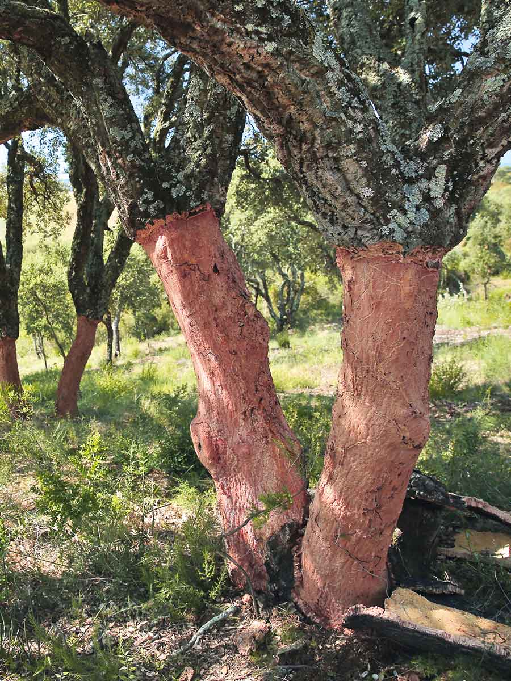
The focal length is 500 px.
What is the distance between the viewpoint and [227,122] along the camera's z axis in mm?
3205

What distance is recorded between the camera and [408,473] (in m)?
2.59

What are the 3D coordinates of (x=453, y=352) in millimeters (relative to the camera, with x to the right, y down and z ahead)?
(3910, 229, 9883)

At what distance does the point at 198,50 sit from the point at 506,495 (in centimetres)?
388

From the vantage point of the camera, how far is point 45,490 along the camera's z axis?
330cm

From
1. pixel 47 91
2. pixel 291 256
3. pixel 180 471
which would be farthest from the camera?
pixel 291 256

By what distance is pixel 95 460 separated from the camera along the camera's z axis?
3463 millimetres

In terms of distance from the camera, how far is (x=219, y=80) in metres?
2.29

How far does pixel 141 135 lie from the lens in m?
2.96

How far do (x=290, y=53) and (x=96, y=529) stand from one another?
124 inches

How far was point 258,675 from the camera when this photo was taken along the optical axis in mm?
2633

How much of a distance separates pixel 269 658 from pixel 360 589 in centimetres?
61

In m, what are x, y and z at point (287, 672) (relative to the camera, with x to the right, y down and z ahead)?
(0.17, 1.74, 2.63)

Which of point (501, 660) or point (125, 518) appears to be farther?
point (125, 518)

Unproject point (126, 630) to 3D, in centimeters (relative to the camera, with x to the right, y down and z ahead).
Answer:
(-77, 172, 298)

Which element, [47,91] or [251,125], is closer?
[47,91]

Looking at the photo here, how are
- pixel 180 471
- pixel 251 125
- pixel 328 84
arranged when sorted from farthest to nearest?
pixel 251 125, pixel 180 471, pixel 328 84

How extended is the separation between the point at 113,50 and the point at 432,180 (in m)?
5.66

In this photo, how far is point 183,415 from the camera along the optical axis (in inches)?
252

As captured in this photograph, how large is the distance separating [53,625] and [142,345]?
860 inches

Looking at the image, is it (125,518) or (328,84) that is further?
(125,518)

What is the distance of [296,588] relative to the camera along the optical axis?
120 inches

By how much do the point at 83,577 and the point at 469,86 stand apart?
11.9 ft
